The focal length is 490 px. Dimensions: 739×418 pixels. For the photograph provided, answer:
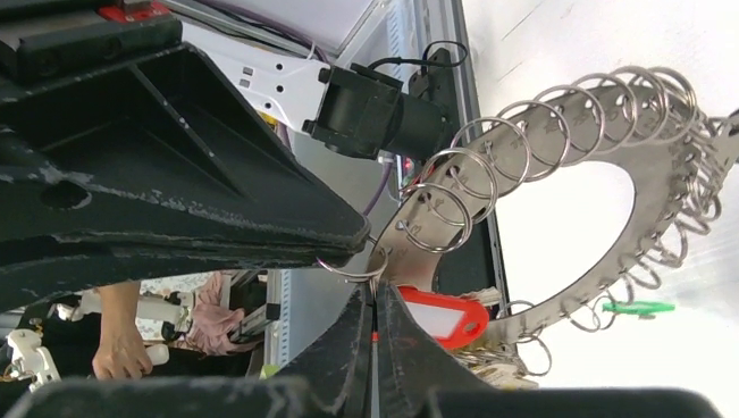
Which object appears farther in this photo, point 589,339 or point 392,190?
point 392,190

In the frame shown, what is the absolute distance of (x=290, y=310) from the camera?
81.7cm

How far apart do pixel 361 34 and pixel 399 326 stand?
0.731 metres

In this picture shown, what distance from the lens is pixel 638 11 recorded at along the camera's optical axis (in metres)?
0.350

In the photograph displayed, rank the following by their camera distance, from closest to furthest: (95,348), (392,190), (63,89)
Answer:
(63,89) < (392,190) < (95,348)

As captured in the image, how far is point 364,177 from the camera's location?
667 millimetres

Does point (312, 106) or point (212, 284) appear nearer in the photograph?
point (312, 106)

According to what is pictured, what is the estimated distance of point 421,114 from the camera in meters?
0.499

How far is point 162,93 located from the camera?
151 mm

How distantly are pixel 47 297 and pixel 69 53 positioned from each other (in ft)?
0.204

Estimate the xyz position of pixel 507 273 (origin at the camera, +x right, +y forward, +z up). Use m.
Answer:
(0.116, 0.406, -0.054)

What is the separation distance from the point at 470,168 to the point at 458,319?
0.196 ft

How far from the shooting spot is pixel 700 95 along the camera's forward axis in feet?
0.976

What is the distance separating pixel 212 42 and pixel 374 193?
274 mm

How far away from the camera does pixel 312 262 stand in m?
0.150

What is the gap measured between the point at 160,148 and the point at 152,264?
0.034 metres

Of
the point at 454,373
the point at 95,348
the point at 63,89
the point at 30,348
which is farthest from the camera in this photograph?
the point at 95,348

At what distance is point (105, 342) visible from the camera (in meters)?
0.918

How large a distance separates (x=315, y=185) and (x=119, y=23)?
70 millimetres

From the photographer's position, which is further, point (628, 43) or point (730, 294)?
point (628, 43)

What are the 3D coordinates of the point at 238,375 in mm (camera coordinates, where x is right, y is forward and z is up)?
(-299, 1109, -381)

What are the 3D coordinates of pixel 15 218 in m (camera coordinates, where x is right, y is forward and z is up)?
(-0.076, 0.106, -0.002)

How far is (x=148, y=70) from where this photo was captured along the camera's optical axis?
14.4cm
